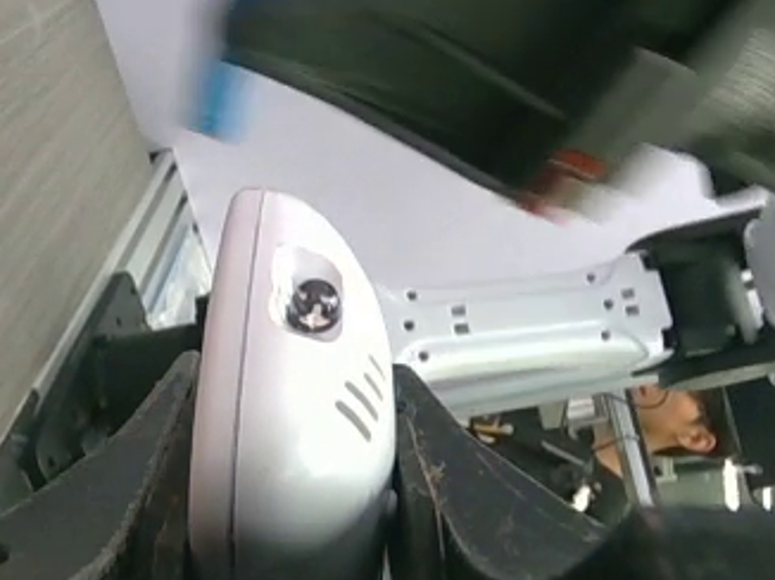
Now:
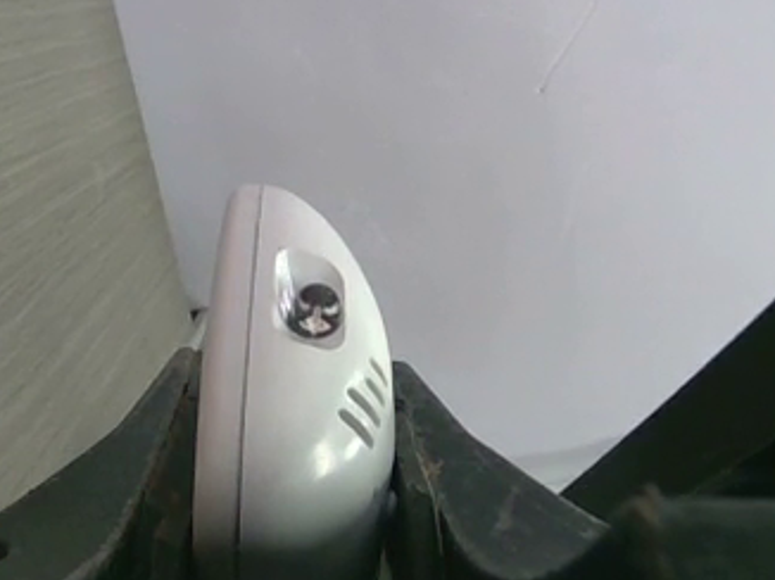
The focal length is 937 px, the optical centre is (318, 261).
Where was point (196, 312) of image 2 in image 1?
[154, 155]
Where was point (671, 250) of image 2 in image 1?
hidden
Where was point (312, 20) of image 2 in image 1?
out of view
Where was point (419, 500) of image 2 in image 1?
on the gripper
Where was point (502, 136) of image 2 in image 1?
out of view
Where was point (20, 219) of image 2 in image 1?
out of view
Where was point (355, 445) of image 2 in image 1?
moved
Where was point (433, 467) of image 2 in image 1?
on the gripper
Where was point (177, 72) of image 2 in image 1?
out of view
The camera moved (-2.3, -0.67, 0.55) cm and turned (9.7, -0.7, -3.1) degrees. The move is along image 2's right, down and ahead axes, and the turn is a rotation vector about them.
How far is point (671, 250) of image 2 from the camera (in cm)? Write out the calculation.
Match in image 1: hidden, so can't triangulate
Estimated depth ~ 75.6 cm
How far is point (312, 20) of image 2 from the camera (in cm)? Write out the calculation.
Match in image 1: out of view, so can't triangulate
Estimated depth ~ 71.1 cm
